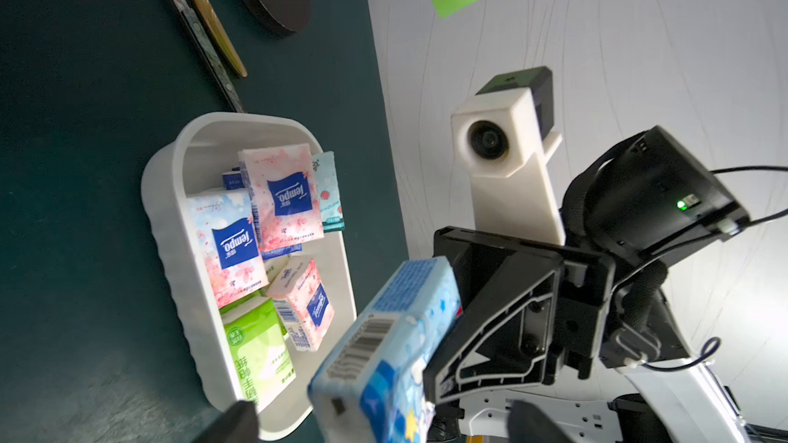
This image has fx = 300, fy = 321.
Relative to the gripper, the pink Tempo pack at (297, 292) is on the left.
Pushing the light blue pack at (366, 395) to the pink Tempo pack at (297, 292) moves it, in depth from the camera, farther
